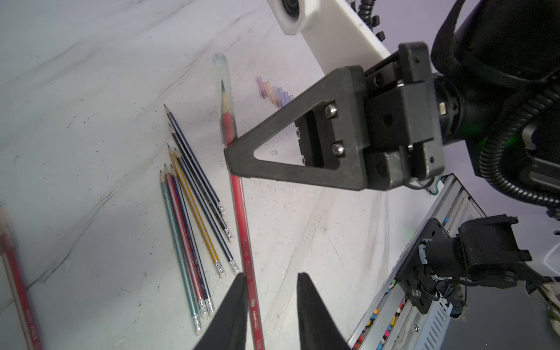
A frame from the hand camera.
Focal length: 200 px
<question>how far left-right is the pencil at (172, 155) relative to the hand</question>
<answer>146 millimetres to the left</answer>
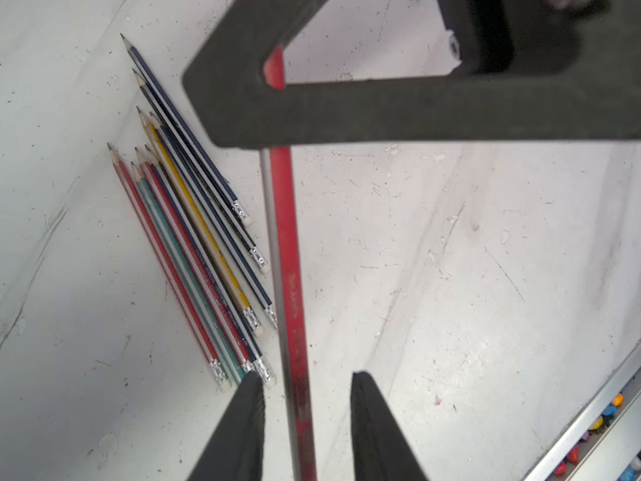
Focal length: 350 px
<question>how far left-right is the pencil at (207, 348) relative to the hand</question>
<answer>69 millimetres to the left</answer>
